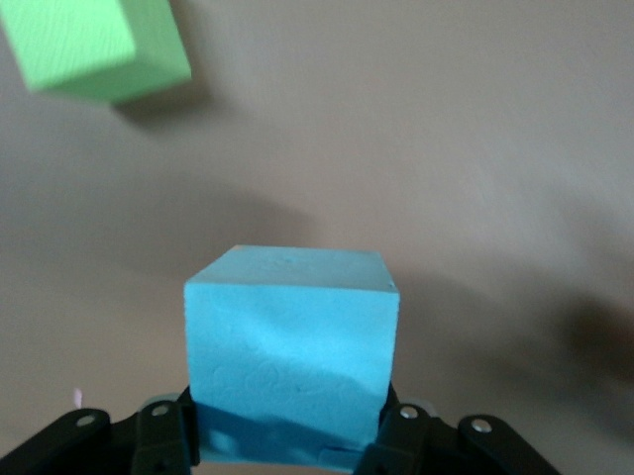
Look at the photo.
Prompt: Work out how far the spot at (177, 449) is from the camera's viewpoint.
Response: Approximately 89 mm

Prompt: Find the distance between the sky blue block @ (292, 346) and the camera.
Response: Approximately 108 mm

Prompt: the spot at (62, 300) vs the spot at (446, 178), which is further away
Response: The spot at (62, 300)

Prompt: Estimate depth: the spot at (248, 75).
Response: Approximately 231 mm

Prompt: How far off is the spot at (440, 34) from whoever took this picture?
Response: Approximately 218 mm

